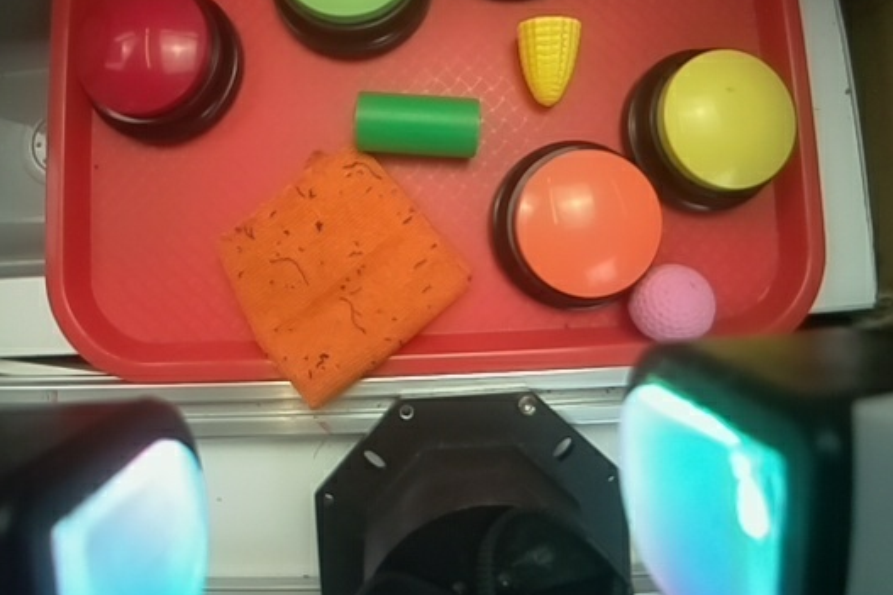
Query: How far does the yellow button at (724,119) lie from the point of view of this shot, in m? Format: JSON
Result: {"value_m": 0.26}
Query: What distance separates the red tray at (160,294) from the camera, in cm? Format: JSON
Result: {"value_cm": 30}
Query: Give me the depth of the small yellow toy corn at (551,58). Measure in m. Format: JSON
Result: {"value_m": 0.28}
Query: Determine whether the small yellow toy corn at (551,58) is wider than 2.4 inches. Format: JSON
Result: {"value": false}
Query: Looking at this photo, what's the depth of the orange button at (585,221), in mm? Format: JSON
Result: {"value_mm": 262}
